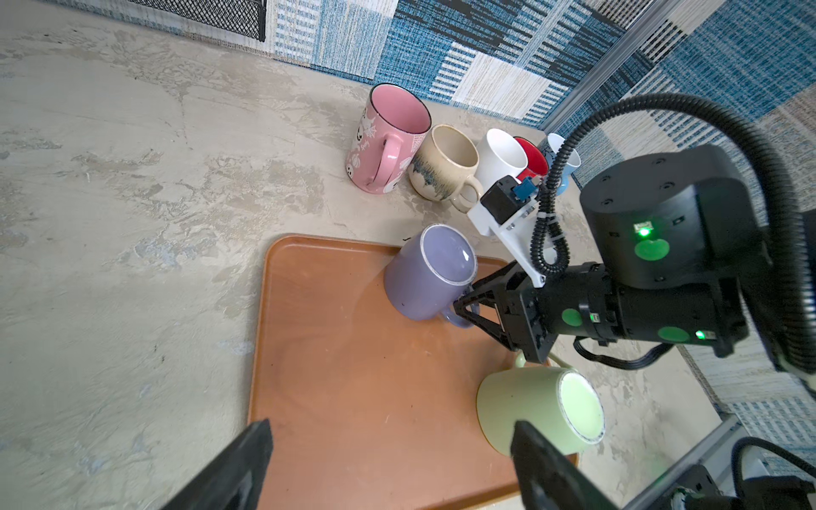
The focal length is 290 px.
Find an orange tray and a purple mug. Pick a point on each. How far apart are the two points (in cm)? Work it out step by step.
Orange tray: at (353, 375), depth ~ 29.8 cm
Purple mug: at (434, 273), depth ~ 29.5 cm
Offset in the image plane ~ 13.0 cm
Depth offset = 29.8 - 29.5 = 0.3 cm
Distance = sqrt(offset in the image plane**2 + depth offset**2) = sqrt(13.0**2 + 0.3**2) = 13.0 cm
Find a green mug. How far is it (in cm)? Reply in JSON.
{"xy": [530, 406], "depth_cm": 27.8}
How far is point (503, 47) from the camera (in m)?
0.628
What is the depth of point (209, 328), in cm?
27.0
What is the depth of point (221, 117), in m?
0.392
